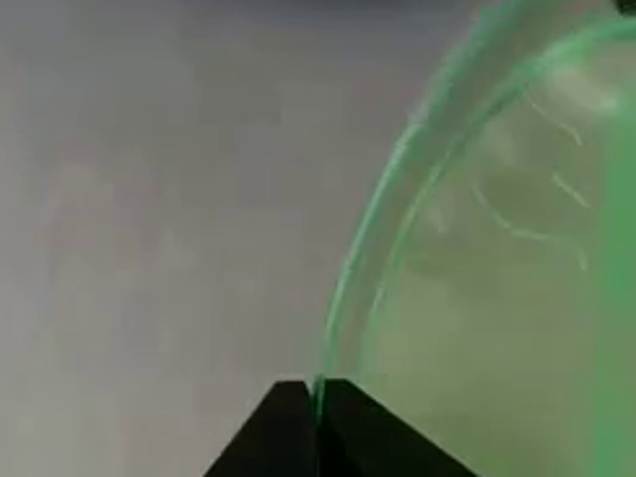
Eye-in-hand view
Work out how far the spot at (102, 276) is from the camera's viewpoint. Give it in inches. About 7.9 inches from the camera.
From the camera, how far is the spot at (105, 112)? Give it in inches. Estimated at 8.9 inches.
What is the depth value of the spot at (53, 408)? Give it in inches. It's 7.1 inches away.
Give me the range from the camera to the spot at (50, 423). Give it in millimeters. The camera is 179 millimeters from the spot at (50, 423).
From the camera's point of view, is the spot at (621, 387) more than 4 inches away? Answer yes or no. Yes
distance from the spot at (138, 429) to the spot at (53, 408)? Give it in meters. I get 0.020 meters.
